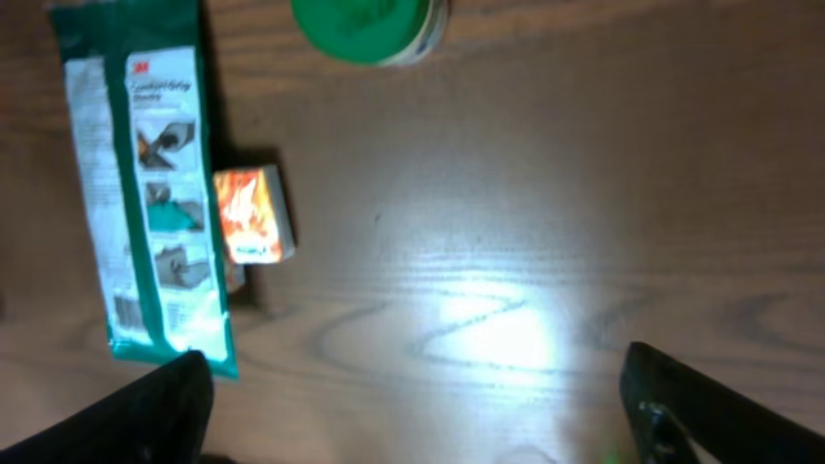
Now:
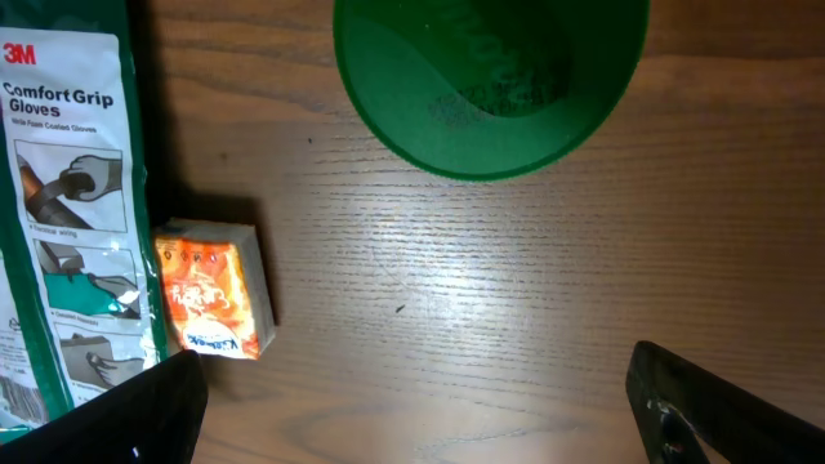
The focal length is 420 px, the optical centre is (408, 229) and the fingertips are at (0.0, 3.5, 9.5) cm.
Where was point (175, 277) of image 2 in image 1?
[226, 200]
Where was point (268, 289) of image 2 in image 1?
[288, 215]
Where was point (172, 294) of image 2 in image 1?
[224, 214]
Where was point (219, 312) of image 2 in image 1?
[254, 225]
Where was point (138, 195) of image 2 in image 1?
[204, 143]
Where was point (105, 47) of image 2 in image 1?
[186, 55]
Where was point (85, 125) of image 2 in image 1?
[174, 104]
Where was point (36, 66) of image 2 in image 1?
[148, 73]
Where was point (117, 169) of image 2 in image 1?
[192, 128]
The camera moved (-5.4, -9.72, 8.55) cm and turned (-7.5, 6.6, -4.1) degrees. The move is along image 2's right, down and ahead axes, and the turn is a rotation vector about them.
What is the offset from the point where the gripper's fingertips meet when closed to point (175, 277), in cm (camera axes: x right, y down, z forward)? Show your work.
Match in image 1: (226, 200)
Lens distortion: small
Without the rotation = (226, 200) rotated by (7.5, -6.6, 4.1) degrees = (166, 124)
Disparity in y = 124 - 277 = -153 px
Pixels from centre = 124 - 229 = -105 px
Depth = (focal length * move down - pixels from centre * move ahead) / disparity = (420 * (-9.72) - (-105) * 8.55) / (-153) = (-4082.4 - (-897.75)) / (-153) = -3184.65 / (-153) = 20.8 cm
Right of the camera = (x - centre x) * depth / focal length = (175 - 408) * 20.8 / 420 = -11.5 cm
Down from the camera = (y - centre y) * depth / focal length = (277 - 229) * 20.8 / 420 = 2.4 cm
From the fingertips = (right, down, depth) - fingertips = (-11.5, 2.4, 20.8) - (0.0, 3.5, 9.5) = (-11.5, -1.1, 11.3) cm
Between the fingers? no
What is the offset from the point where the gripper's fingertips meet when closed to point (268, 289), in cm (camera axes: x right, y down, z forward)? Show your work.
Match in image 1: (288, 215)
Lens distortion: small
Without the rotation = (288, 215) rotated by (7.5, -6.6, 4.1) degrees = (235, 147)
Disparity in y = 147 - 289 = -142 px
Pixels from centre = 147 - 229 = -82 px
Depth = (focal length * move down - pixels from centre * move ahead) / disparity = (420 * (-9.72) - (-82) * 8.55) / (-142) = (-4082.4 - (-701.1)) / (-142) = -3381.3 / (-142) = 23.8 cm
Right of the camera = (x - centre x) * depth / focal length = (268 - 408) * 23.8 / 420 = -7.9 cm
Down from the camera = (y - centre y) * depth / focal length = (289 - 229) * 23.8 / 420 = 3.4 cm
From the fingertips = (right, down, depth) - fingertips = (-7.9, 3.4, 23.8) - (0.0, 3.5, 9.5) = (-7.9, -0.1, 14.3) cm
Between the fingers? no
